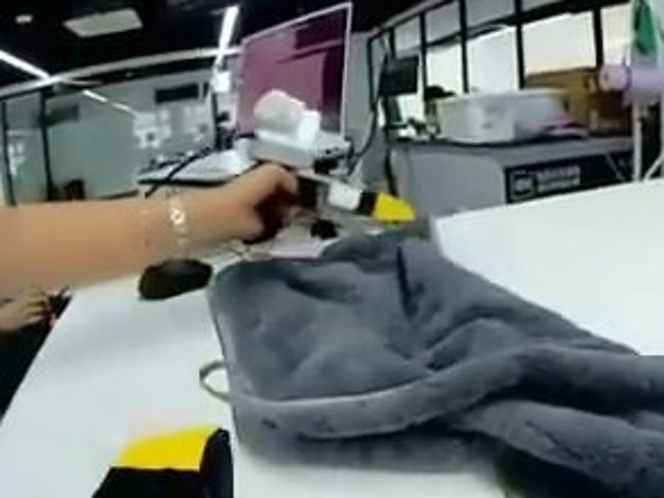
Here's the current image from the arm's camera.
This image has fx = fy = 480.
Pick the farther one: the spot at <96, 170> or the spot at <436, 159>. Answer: spot at <96, 170>
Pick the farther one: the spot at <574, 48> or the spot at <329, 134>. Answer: spot at <574, 48>
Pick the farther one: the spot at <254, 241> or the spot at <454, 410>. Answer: spot at <254, 241>
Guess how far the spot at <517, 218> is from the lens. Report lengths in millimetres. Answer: 702
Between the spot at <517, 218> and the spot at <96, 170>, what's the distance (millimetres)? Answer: 6527
